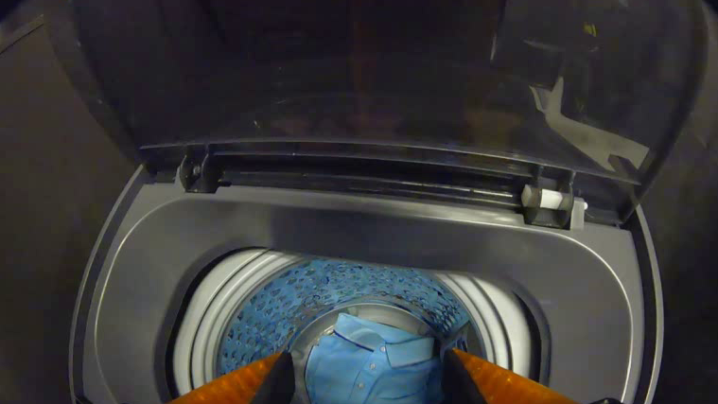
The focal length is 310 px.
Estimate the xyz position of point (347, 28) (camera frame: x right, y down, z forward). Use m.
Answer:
(-0.006, -0.090, 0.119)

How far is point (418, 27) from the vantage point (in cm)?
11.3

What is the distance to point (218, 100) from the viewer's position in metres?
0.17

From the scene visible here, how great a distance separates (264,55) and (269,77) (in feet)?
0.05

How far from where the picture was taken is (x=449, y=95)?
0.14m

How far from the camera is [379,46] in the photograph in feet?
0.41

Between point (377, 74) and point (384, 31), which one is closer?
point (384, 31)

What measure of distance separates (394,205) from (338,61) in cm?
8.6

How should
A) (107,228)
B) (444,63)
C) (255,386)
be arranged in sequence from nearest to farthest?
(255,386), (444,63), (107,228)

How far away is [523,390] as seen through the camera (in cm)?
8.7

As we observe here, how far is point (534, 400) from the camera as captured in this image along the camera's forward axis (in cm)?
7.7

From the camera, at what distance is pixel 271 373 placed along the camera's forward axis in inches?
4.54

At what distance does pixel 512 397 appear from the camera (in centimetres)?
8.3

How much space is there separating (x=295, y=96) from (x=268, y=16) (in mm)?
55

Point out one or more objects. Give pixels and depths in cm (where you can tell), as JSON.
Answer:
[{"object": "washing machine", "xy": [361, 236]}, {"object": "drum", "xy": [267, 311]}, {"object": "raised lid", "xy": [361, 45], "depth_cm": 12.6}]

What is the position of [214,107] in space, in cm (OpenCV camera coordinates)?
(-8.9, -7.0, 17.0)

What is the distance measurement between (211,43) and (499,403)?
0.23 metres

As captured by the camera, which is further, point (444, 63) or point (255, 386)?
point (444, 63)
